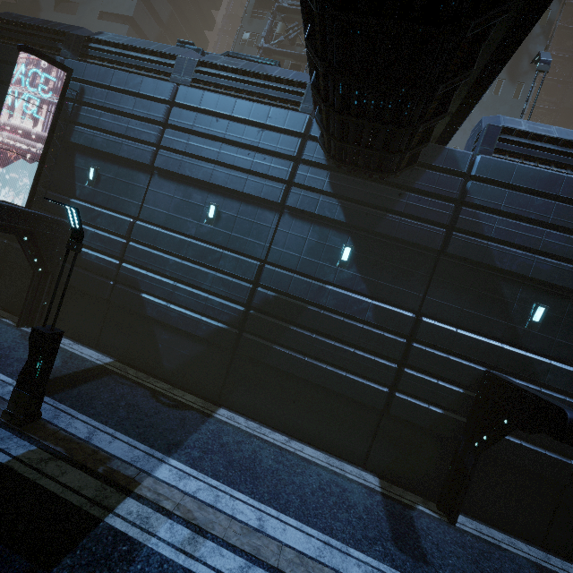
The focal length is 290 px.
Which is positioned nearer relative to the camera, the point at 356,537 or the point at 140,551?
the point at 140,551

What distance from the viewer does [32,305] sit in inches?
489

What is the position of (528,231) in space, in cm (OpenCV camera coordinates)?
(808, -184, 956)

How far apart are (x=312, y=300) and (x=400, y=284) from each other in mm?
3268

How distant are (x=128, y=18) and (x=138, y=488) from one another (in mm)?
41535

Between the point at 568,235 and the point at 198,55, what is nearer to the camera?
the point at 568,235

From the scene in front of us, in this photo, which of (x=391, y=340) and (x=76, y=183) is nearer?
(x=391, y=340)

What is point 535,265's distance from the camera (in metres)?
9.50

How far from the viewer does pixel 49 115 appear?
13164 mm

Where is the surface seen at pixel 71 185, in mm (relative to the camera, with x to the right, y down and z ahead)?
(-9788, -4579, 13023)

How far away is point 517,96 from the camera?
74.8ft

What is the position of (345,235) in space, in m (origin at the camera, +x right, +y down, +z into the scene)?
(2.21, -1.94, 10.82)

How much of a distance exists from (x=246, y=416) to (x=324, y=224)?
8.12 meters

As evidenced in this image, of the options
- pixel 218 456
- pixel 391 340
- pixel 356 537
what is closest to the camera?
pixel 356 537

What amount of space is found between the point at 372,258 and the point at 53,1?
149 ft

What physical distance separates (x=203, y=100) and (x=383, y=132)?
8.14 metres

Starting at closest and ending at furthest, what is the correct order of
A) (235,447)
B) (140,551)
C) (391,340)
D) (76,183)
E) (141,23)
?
(140,551) → (235,447) → (391,340) → (76,183) → (141,23)

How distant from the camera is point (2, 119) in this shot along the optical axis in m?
13.6

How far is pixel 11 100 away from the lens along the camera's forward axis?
1277 cm

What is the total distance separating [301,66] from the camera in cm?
2441

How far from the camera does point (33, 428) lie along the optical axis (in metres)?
7.25

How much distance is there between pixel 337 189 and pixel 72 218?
27.2 ft

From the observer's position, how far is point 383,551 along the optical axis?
7160mm
